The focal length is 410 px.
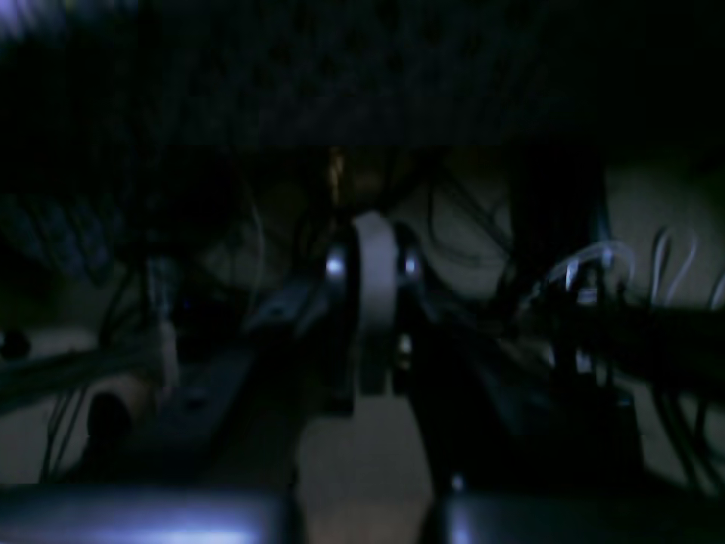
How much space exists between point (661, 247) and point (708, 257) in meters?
0.068

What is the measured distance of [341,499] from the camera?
799 millimetres

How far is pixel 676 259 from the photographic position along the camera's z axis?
0.651 m

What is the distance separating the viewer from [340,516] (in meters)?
0.800

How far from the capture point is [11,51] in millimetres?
127

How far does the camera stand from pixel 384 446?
0.781 metres

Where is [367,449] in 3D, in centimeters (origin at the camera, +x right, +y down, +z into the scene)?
(1.0, 34.3, 78.7)

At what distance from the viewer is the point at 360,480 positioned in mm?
790

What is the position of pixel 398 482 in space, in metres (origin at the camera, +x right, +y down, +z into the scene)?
(0.068, 0.400, 0.773)

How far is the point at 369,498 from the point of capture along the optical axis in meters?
0.786

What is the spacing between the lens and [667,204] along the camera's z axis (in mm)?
657

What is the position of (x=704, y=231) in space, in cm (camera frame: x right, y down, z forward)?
(54.3, -6.4, 64.4)

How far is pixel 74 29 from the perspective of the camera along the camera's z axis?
0.122m
